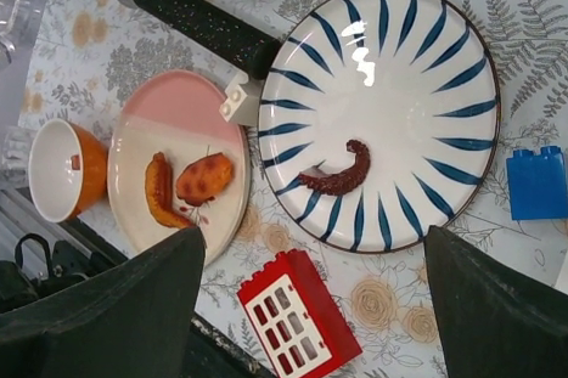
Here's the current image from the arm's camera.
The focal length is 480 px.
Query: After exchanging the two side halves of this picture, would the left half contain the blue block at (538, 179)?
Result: yes
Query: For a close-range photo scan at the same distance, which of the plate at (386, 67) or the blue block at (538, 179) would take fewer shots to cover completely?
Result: the blue block
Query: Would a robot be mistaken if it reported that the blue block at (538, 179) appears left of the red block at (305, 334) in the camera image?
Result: yes
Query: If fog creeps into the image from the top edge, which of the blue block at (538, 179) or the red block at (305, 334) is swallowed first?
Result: the blue block
